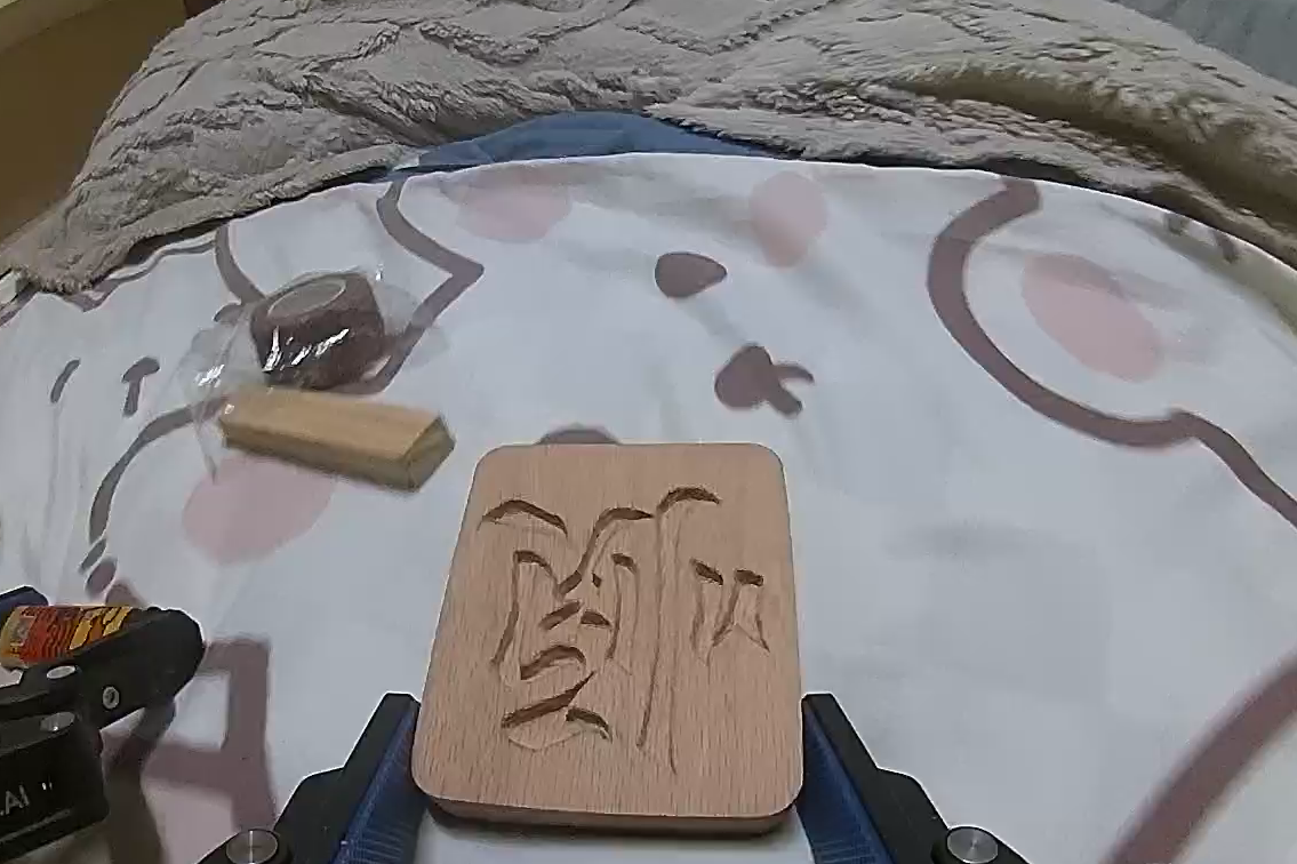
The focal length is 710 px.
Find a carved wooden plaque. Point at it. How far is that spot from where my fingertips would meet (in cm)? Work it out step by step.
Where the fingertips would meet: pixel (614, 726), depth ≈ 12.9 cm
Carved wooden plaque: pixel (610, 632), depth ≈ 11.7 cm
Ahead = object depth − fingertip depth = 11.7 − 12.9 = -1.2 cm
Right of the fingertips ≈ -0.1 cm
Down from the fingertips ≈ -2.0 cm
Distance = √(ahead² + right² + down²) = √((-1.2)² + (-0.1)² + (-2.0)²) = 2.3 cm
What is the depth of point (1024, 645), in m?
0.115
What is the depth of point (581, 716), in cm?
10.9
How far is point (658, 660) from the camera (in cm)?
11.3
